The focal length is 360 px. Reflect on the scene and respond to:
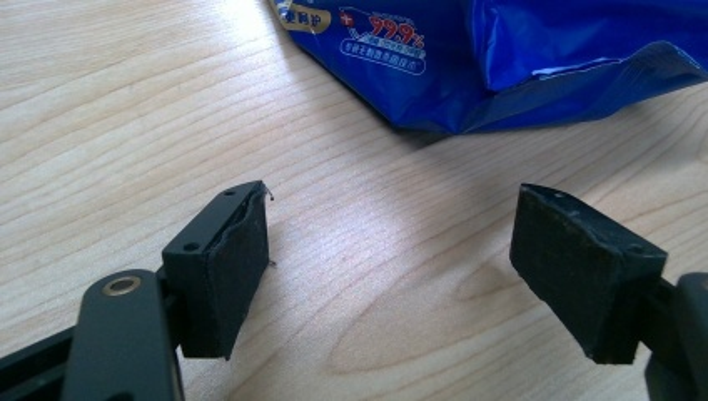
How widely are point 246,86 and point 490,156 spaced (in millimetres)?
92

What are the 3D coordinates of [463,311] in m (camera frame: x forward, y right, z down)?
(0.101, 0.031, 0.031)

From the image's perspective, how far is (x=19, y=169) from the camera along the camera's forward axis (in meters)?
0.114

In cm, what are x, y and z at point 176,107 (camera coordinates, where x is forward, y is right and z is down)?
(12.8, -6.3, -3.3)

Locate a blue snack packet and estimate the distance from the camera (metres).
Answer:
(535, 50), 0.084 metres

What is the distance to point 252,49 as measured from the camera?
0.471ft

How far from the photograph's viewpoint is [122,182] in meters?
0.114

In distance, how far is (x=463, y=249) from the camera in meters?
0.110

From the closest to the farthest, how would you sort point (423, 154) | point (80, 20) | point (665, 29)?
point (665, 29)
point (423, 154)
point (80, 20)

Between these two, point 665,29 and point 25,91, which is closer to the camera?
point 665,29

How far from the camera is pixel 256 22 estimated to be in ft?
0.495

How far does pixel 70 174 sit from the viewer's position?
0.373 ft

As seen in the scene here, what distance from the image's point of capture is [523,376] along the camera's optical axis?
0.310ft

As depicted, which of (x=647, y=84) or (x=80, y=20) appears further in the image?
(x=80, y=20)

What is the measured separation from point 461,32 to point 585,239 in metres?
0.063

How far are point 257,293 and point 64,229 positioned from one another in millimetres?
61

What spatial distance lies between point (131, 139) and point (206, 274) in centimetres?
8.3

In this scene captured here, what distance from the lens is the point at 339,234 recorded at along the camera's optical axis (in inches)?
4.32
